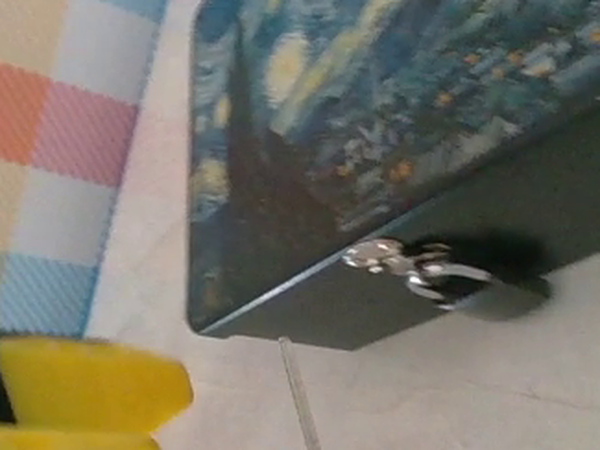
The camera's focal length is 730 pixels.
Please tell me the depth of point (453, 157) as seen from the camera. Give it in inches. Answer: I'd say 7.9in.
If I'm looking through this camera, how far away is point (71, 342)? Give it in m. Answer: Estimated at 0.248m.
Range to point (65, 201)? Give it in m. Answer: That's 0.750m.
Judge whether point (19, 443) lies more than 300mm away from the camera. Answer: No.
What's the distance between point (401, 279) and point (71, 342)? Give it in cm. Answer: About 11.7cm.
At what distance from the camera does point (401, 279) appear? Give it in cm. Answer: 26.0cm from the camera.
